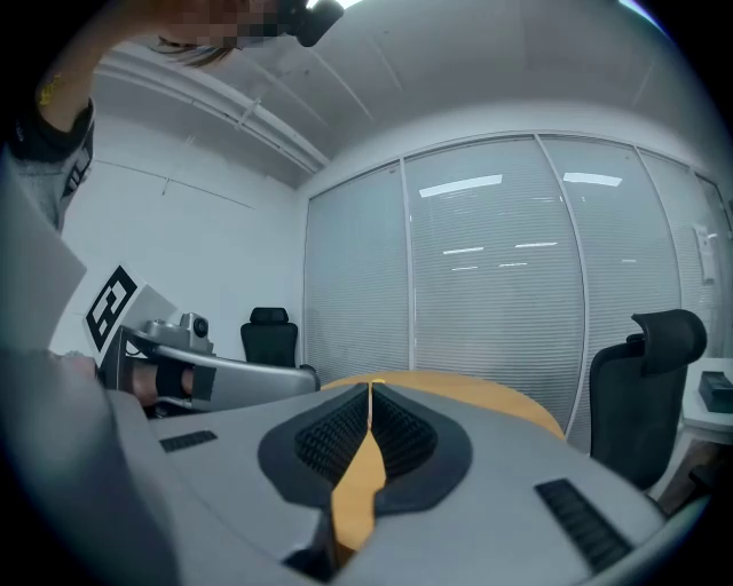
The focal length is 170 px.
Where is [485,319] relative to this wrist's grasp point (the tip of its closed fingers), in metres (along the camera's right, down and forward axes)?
(0.705, 0.092, 0.819)

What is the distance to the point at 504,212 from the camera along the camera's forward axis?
0.878m

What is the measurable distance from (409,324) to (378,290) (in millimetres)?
344

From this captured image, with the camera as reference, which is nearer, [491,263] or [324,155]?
[491,263]

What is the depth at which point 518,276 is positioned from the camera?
0.837m

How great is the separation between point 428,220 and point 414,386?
42.22 inches

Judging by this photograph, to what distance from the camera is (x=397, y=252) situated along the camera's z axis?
1230 mm

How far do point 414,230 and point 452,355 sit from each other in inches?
35.21

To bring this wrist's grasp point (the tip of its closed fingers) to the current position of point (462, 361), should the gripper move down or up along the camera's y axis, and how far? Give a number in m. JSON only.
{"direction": "down", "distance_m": 0.357}

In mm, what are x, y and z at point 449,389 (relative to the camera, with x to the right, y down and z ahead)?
(395, 462, 746)

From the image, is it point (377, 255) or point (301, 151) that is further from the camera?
point (301, 151)

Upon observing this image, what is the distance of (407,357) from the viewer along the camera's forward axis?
1.139 m

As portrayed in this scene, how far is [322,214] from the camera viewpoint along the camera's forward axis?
1675 mm

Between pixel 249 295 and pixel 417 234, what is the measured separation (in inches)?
62.90

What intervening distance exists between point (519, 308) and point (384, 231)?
1.063 meters

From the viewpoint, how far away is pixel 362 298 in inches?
53.32

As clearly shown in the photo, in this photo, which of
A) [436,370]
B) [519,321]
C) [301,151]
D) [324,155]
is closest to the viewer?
[519,321]

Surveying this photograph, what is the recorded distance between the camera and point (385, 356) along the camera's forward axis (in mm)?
1223

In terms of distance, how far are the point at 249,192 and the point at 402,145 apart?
1607mm

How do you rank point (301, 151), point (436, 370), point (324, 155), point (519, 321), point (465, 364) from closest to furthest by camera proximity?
point (519, 321)
point (465, 364)
point (436, 370)
point (301, 151)
point (324, 155)

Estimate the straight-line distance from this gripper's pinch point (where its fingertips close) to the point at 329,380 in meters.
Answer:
1.599

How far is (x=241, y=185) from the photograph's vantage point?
137.9 cm

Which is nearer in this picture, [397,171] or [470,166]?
[470,166]

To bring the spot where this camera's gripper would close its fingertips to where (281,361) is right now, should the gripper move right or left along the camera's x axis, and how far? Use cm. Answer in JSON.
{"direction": "left", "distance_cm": 81.5}

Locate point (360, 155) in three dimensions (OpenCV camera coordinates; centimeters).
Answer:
(-9.1, -145.0, 149.4)

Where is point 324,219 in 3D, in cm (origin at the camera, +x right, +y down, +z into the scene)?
(-45.1, -78.2, 165.0)

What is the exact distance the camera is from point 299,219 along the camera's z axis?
6.062ft
